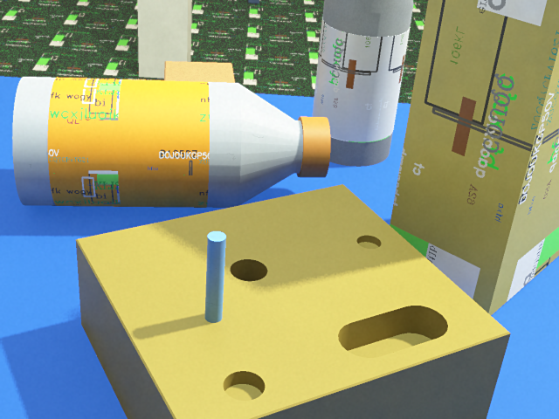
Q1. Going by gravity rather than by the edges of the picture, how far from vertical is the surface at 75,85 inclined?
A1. 88 degrees

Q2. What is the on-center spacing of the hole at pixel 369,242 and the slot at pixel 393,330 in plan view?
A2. 5.3 cm

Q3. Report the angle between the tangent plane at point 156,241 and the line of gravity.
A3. 90 degrees

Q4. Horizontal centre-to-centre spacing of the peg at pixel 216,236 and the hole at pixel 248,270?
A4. 3.0 cm

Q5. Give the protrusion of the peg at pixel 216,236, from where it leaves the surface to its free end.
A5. 3.2 cm

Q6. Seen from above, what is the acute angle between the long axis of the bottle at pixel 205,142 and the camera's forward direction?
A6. 82 degrees

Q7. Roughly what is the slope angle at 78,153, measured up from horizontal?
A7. 73 degrees

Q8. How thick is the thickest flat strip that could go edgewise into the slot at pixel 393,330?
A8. 1.8 cm

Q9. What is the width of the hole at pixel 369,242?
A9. 0.9 cm

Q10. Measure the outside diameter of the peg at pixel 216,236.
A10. 0.6 cm

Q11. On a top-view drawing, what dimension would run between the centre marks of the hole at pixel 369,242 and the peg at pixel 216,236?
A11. 7.6 cm

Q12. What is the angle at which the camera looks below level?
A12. 31 degrees

